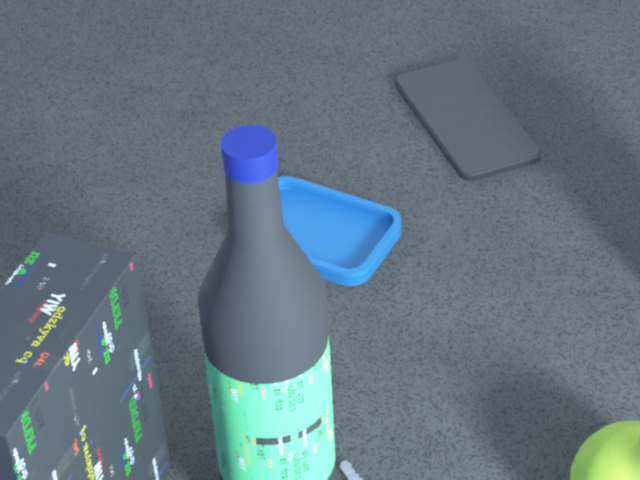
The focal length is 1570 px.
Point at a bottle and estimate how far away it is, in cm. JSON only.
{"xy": [265, 330], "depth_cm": 89.3}
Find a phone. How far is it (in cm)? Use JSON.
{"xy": [467, 120], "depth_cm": 133.1}
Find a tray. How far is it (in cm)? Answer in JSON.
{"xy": [338, 229], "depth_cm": 124.1}
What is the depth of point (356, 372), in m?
1.129
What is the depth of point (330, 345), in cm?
115.0
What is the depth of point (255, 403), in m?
0.931
